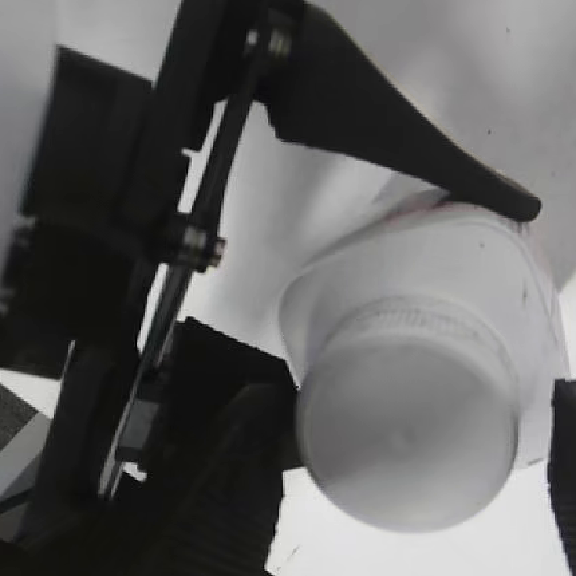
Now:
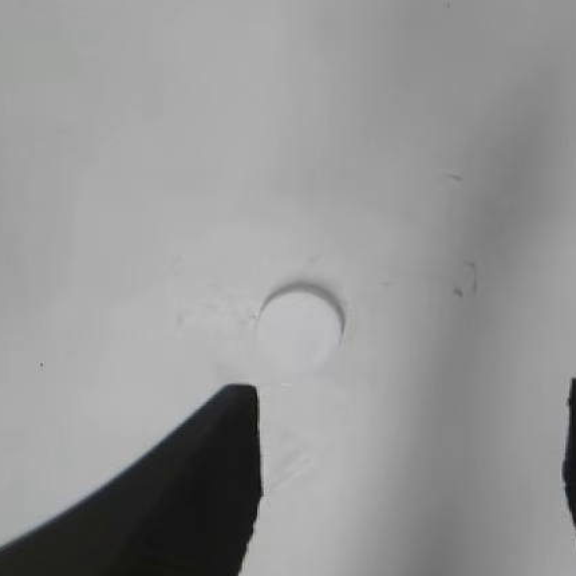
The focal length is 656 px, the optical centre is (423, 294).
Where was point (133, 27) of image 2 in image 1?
out of view
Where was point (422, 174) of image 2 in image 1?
out of view
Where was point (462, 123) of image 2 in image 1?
out of view
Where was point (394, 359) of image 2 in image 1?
out of view
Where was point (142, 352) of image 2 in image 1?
out of view
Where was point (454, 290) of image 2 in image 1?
out of view
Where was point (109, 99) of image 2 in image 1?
out of view
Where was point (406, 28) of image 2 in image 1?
out of view
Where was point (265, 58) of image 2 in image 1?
out of view
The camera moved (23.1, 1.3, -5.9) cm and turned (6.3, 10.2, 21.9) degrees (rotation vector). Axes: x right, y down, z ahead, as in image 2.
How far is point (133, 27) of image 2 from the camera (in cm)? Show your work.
In image 1: out of view, so can't triangulate
Estimated depth ≈ 27.9 cm
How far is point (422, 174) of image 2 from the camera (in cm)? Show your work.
In image 1: out of view, so can't triangulate
Estimated depth ≈ 30.3 cm
